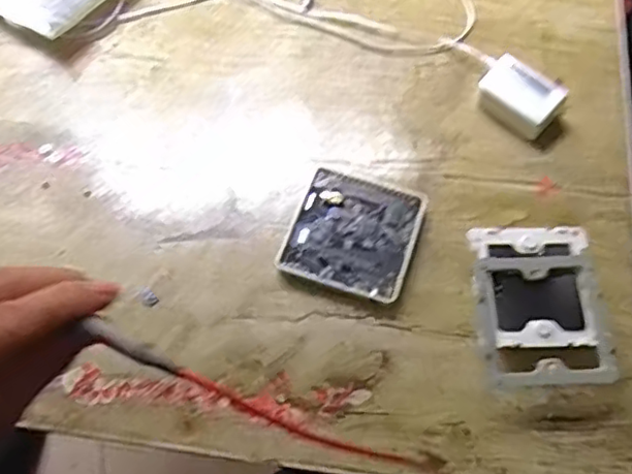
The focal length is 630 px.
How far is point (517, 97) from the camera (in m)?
0.494
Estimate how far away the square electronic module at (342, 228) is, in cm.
45.4
